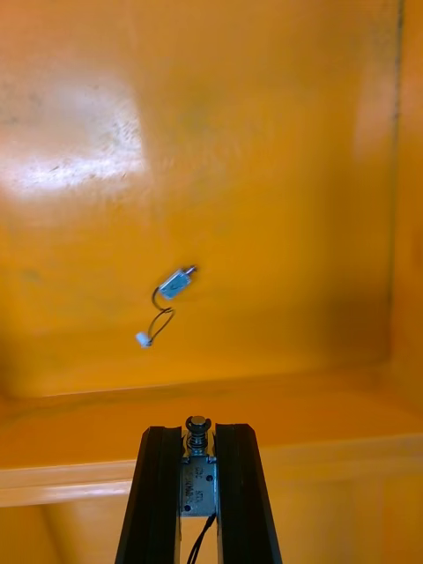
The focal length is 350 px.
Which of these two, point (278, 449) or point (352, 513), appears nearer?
point (278, 449)

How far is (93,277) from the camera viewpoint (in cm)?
24.2

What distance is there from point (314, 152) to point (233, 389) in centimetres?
17.5

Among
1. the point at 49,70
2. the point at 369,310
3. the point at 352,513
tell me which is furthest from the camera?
the point at 352,513

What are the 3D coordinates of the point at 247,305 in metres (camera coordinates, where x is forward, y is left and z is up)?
(0.247, -0.031, -0.023)

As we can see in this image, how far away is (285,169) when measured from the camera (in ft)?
0.718

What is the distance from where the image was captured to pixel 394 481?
0.894ft

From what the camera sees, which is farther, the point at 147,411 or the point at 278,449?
the point at 147,411

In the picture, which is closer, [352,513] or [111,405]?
[111,405]

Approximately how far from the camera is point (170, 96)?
0.207m

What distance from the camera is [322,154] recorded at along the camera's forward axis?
216 mm

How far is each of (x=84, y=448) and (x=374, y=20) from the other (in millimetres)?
310

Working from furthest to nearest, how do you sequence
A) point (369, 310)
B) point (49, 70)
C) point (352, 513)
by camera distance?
point (352, 513) > point (369, 310) > point (49, 70)

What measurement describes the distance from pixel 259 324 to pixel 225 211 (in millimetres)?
86

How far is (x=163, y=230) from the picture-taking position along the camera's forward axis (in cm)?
23.2

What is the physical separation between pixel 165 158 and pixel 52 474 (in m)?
0.209

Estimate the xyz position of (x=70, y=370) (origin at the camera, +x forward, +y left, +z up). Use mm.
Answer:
(265, 102, -75)

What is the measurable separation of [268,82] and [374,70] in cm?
6.2

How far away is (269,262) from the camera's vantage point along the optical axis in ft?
0.778

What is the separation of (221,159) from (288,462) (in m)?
0.190

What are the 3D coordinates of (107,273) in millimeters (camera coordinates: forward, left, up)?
(241, 67, 0)

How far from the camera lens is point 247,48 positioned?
199 millimetres

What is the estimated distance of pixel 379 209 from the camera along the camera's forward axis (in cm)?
22.5
